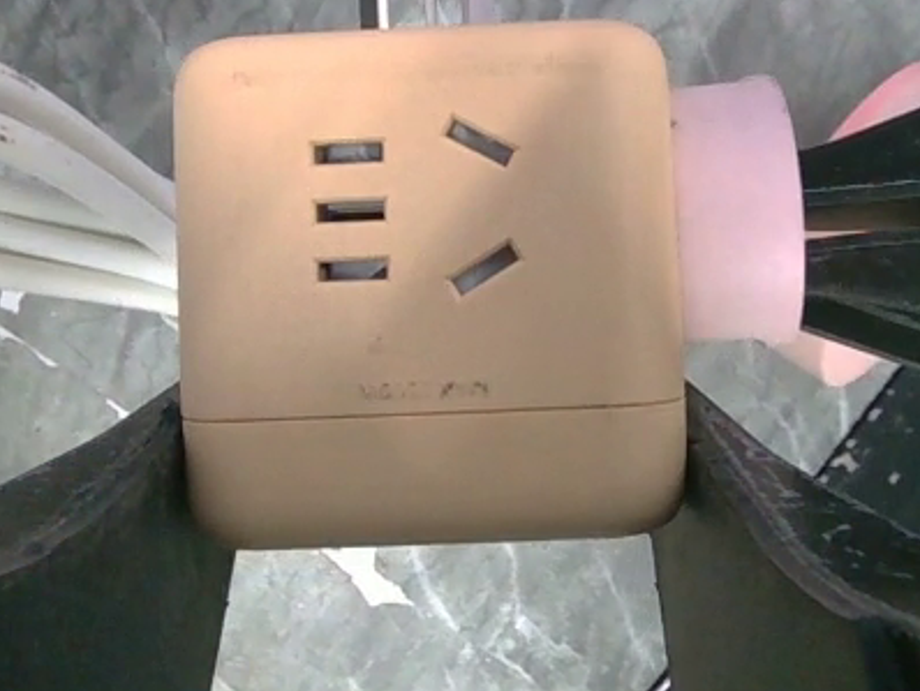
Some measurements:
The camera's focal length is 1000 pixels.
need width of the tan cube socket seen at <435, 333>
Roughly is fine.
53 millimetres.
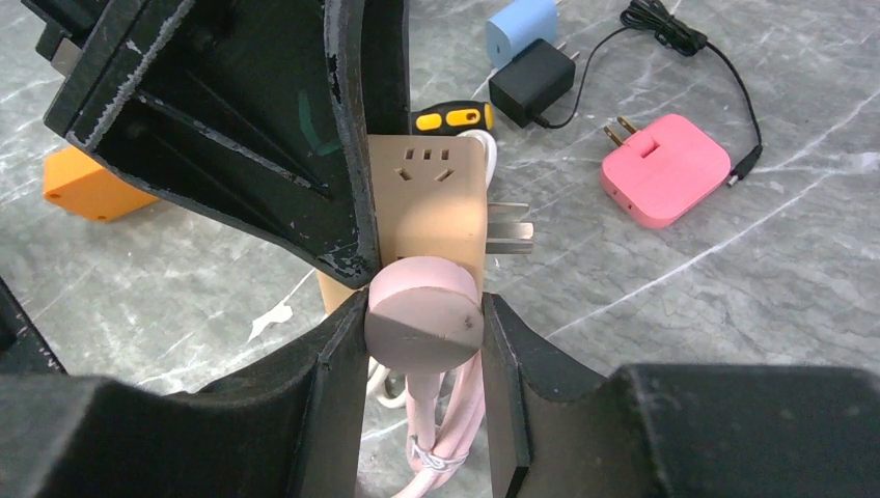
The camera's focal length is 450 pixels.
need width of the black adapter seen at <535, 78>
Roughly is fine.
54 millimetres.
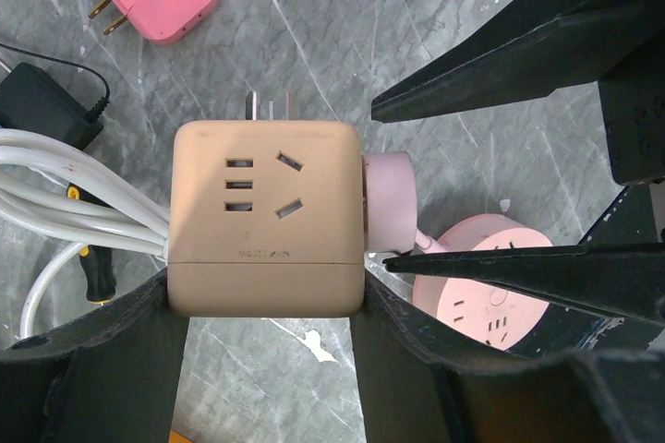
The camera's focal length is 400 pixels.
need width of the tan socket cube seen at <266, 253>
Roughly is fine.
55 millimetres.
